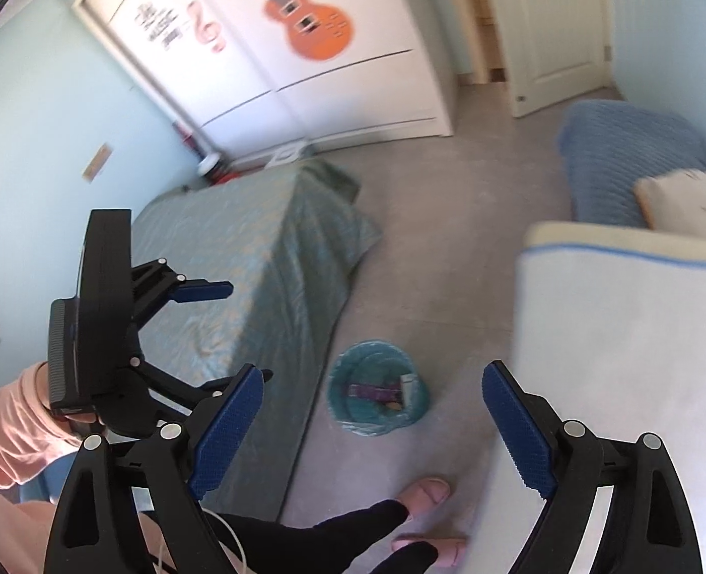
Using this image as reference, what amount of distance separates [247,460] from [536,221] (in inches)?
49.11

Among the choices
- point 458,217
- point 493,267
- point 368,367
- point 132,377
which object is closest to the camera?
point 132,377

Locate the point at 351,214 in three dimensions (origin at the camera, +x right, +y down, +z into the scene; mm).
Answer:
(-8, -255, 1080)

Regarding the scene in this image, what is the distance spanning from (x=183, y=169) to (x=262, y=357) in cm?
179.7

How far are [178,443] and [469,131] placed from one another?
5.297 ft

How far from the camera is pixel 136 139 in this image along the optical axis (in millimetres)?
1546

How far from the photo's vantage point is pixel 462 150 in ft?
4.18

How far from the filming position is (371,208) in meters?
1.34

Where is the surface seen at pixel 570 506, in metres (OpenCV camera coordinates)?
(0.046, 0.048, 0.041)

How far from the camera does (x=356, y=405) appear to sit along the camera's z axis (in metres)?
0.83

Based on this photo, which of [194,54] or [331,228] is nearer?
[331,228]

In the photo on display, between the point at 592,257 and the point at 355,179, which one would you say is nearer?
the point at 592,257

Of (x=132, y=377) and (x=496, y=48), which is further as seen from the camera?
(x=496, y=48)

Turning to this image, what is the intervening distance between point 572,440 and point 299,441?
41.41 inches

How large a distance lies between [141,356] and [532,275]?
288 mm

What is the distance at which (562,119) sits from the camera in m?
1.10

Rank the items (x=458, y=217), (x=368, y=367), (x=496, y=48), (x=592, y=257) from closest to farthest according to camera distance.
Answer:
(x=592, y=257) < (x=368, y=367) < (x=458, y=217) < (x=496, y=48)

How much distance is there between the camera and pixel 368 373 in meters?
0.87

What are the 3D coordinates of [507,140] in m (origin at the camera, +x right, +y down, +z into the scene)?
(0.705, -0.681, 1.192)

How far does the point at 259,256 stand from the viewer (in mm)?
839

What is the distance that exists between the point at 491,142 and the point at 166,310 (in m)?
1.52

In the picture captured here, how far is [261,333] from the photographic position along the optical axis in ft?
2.68

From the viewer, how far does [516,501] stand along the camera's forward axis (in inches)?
5.66
